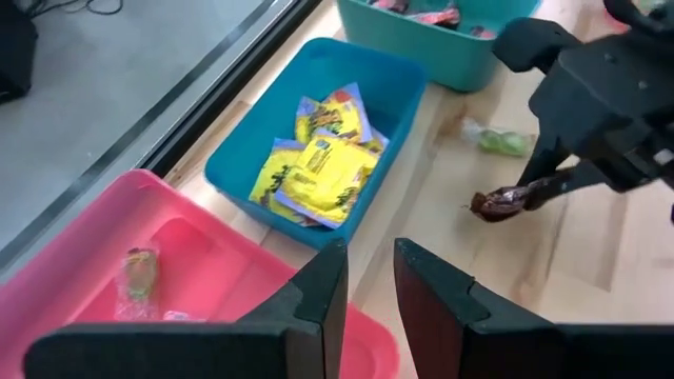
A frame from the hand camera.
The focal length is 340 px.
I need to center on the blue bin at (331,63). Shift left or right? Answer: left
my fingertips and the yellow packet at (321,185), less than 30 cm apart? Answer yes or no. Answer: yes
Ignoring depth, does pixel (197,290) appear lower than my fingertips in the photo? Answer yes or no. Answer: yes
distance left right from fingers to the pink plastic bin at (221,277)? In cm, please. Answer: left by 11.2 cm
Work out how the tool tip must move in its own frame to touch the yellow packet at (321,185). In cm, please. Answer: left by 2.7 cm; down by 4.1 cm; forward by 18.8 cm
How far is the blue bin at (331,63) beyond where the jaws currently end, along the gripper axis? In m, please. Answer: 0.276 m
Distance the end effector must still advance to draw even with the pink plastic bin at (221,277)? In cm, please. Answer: 15.3 cm
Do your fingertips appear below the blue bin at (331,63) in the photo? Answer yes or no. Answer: yes
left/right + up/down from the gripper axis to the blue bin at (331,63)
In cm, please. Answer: left by 2.0 cm; up by 6.1 cm
